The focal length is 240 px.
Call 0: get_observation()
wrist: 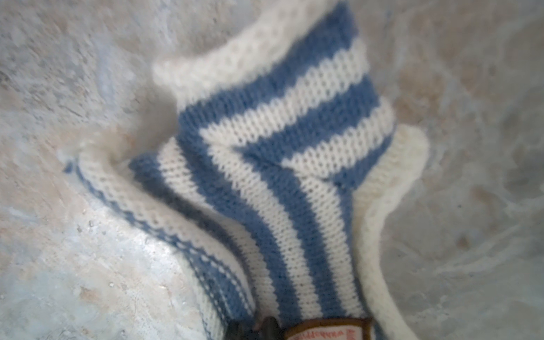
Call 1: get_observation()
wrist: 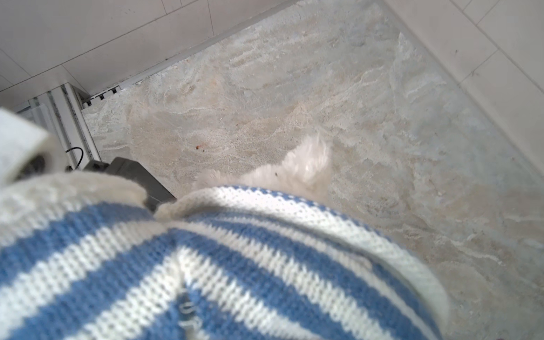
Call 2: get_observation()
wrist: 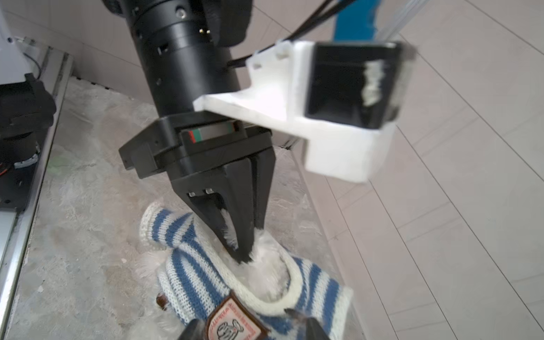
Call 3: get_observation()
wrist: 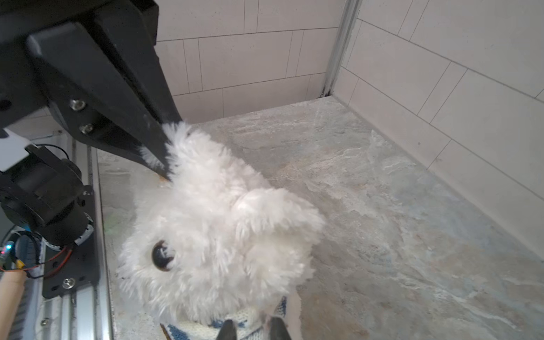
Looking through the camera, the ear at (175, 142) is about 0.112 m away.
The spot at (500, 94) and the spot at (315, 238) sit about 0.606 m from each other.
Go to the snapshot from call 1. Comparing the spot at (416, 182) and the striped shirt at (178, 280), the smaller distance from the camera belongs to the striped shirt at (178, 280).
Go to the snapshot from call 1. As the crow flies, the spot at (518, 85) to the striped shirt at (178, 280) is 0.679 m.
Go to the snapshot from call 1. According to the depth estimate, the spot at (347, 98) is 0.536 m from the camera.
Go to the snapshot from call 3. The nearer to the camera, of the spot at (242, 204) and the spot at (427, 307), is the spot at (242, 204).
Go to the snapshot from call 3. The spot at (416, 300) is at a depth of 0.382 m.
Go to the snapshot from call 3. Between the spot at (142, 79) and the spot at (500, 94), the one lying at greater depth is the spot at (500, 94).
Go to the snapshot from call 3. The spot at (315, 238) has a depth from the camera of 0.103 m.
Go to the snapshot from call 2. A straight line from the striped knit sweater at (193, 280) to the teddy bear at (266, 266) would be 0.050 m long.
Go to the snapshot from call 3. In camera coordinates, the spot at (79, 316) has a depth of 0.283 m.
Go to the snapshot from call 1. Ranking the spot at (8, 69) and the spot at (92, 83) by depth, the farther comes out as the spot at (92, 83).
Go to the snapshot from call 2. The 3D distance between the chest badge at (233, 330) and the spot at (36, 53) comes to 0.708 m.
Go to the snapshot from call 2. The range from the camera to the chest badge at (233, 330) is 0.132 m.
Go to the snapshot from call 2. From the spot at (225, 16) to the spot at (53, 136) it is 0.494 m.
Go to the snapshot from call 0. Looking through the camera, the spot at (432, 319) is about 0.098 m away.
